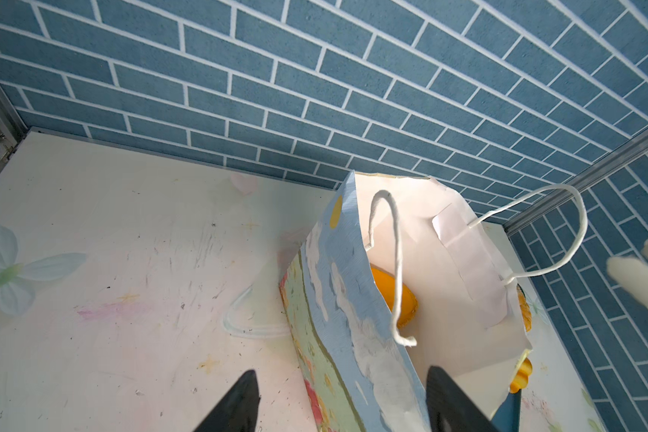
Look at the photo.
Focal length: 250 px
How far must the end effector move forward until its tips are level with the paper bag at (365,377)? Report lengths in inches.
2.7 in
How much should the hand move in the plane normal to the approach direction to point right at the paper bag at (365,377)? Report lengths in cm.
Right 2.0 cm, down 9.8 cm
